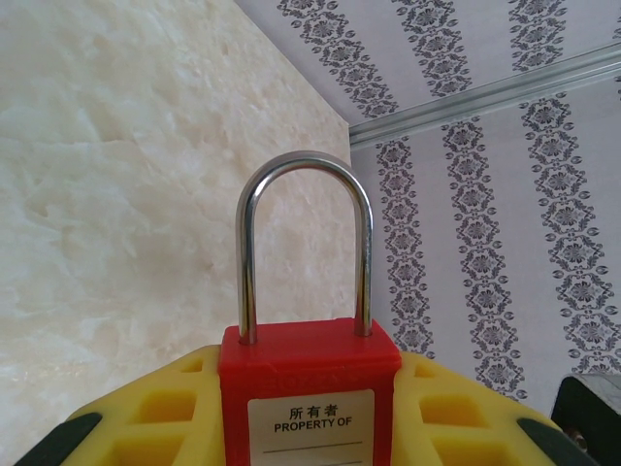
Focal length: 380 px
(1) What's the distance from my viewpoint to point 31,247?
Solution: The camera is 23.3 centimeters from point 31,247.
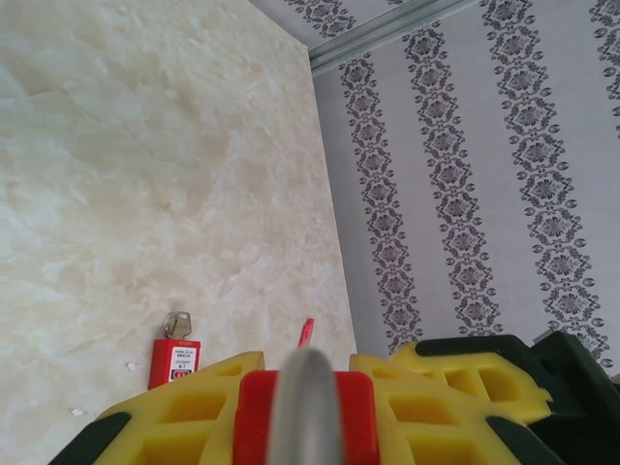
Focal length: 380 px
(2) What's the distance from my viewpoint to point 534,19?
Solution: The camera is 59.7 centimeters from point 534,19.
